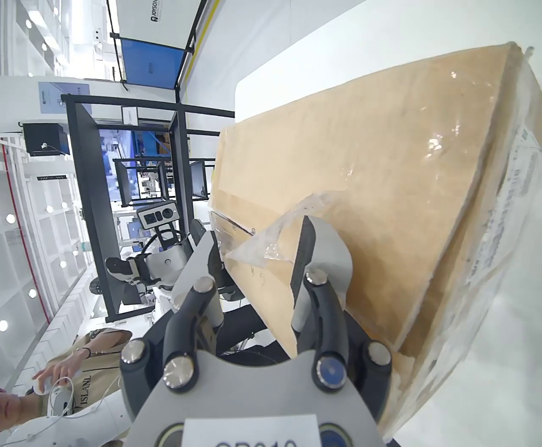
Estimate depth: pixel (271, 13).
The depth of pixel (271, 13) is 110.8cm.
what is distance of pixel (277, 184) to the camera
Relative to the camera, pixel (277, 184) sits at a depth of 17.4cm.
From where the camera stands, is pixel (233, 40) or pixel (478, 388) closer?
When pixel (233, 40) and pixel (478, 388) are compared by distance to the camera, the closer is pixel (478, 388).
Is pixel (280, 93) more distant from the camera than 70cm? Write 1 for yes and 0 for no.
0
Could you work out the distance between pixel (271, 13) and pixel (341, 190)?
The Euclidean distance from pixel (271, 13) to pixel (341, 190) measures 161.2cm.
